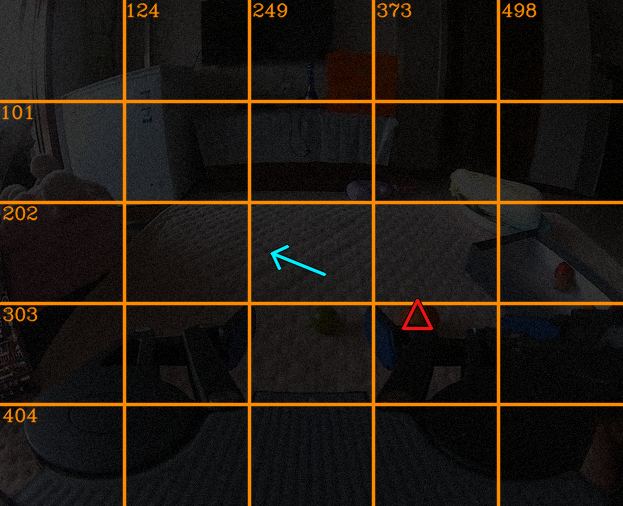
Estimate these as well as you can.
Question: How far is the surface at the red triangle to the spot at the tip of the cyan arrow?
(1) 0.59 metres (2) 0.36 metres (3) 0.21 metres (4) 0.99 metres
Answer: 3

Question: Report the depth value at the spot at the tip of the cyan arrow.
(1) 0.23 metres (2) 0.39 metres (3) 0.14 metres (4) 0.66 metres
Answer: 2

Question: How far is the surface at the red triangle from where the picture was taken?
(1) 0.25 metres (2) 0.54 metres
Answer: 1

